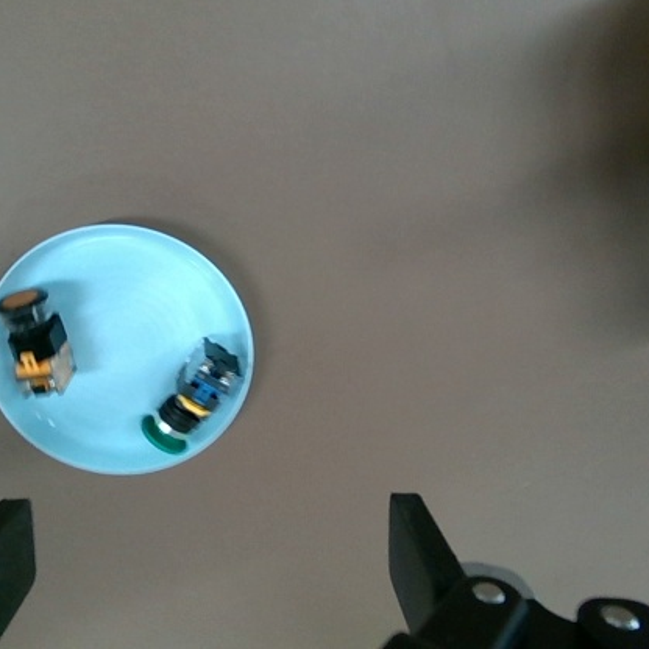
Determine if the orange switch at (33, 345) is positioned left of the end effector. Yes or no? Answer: yes
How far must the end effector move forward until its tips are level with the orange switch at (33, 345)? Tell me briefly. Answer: 22.9cm more.
